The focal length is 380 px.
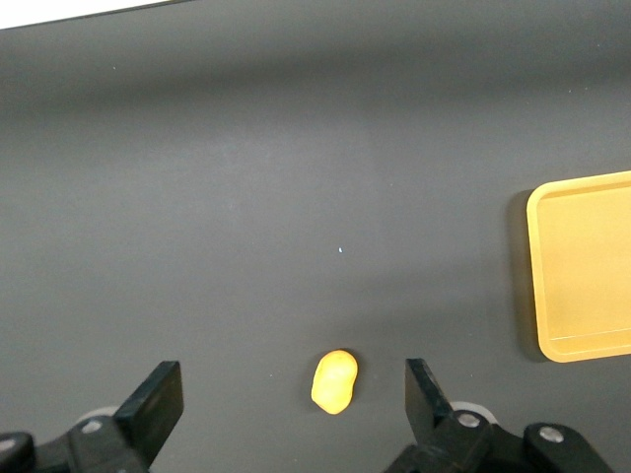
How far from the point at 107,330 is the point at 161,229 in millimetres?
180

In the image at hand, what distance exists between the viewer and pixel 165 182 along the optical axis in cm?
56.3

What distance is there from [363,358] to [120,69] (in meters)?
0.558

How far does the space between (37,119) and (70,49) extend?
4.41 inches

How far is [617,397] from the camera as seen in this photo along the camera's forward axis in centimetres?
58.8

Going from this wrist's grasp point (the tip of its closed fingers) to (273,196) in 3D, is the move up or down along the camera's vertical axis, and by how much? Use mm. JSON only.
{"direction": "up", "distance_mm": 127}

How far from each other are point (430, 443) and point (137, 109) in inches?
23.38

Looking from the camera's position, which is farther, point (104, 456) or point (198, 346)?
point (198, 346)

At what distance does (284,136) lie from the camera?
55.5 centimetres

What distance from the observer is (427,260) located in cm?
57.1

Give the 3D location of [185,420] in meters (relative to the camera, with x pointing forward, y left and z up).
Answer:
(0.597, 0.209, -0.283)

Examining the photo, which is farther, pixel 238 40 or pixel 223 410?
pixel 223 410

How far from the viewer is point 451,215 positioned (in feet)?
1.851

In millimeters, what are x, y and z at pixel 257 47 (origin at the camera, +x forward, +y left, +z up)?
(544, 87, 276)

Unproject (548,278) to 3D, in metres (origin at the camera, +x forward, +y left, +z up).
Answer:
(0.568, -0.345, -0.056)

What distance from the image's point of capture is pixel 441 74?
545 millimetres

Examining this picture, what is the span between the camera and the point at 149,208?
566 millimetres

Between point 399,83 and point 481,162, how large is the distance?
165 millimetres

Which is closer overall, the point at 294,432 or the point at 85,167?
the point at 85,167

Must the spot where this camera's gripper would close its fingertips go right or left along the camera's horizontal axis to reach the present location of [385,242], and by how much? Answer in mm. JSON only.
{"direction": "right", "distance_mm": 110}

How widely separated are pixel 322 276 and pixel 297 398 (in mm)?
198

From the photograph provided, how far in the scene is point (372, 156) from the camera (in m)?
0.557

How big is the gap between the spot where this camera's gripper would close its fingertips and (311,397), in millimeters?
466

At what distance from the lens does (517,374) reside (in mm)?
586

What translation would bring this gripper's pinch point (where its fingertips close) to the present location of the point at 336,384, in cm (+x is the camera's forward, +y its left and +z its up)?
(37.7, -3.6, -14.3)
